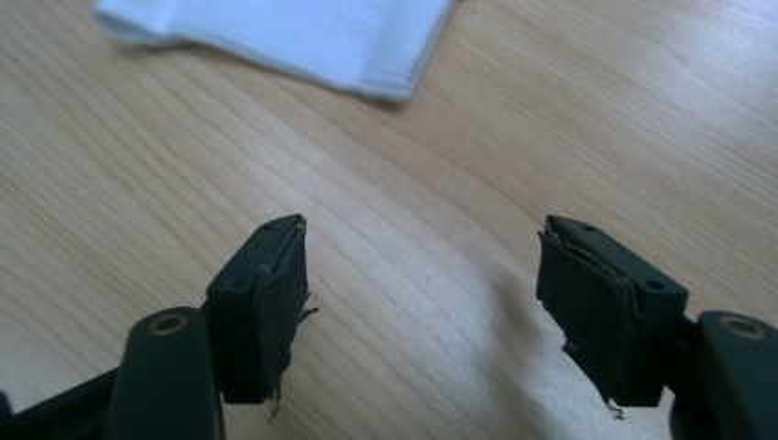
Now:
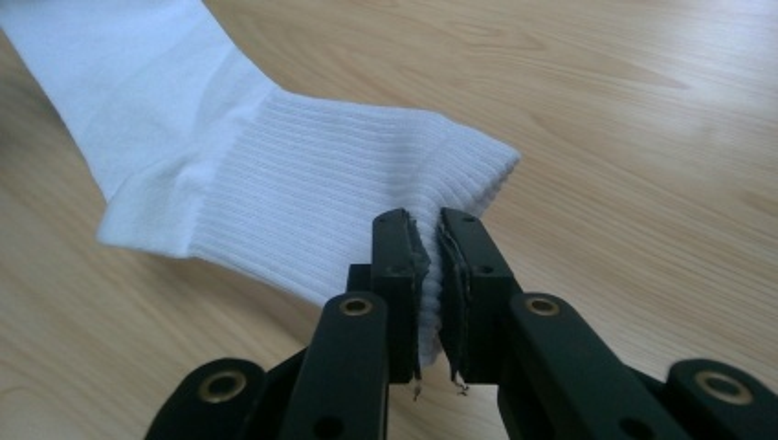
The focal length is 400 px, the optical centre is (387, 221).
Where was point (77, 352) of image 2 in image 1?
[65, 264]
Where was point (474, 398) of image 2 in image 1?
hidden
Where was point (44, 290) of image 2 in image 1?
[20, 177]
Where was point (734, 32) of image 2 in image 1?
out of view
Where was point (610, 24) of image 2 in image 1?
out of view
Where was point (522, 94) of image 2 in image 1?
[658, 25]
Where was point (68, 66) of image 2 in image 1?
out of view
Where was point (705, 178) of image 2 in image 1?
out of view
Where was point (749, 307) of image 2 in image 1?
out of view
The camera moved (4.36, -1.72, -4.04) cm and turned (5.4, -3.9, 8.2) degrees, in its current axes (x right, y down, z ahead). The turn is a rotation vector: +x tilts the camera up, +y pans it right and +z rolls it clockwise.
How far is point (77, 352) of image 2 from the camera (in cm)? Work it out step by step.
In image 1: (65, 264)
Lens distortion: small
Without the rotation = (65, 264) rotated by (-5.4, 3.9, -8.2) degrees = (113, 342)
Parallax in x = 113 − 77 = 36 px
Pixels from centre = 113 − 387 = -274 px
Depth = (focal length × move right − pixels from centre × move ahead) ÷ parallax = (400 × 4.36 − (-274) × (-4.04)) ÷ 36 = (1744 − 1106.96) ÷ 36 = 637.04 ÷ 36 = 17.7 cm
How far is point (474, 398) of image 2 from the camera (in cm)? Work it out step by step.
In image 1: hidden, so can't triangulate
Estimated depth ≈ 14.2 cm
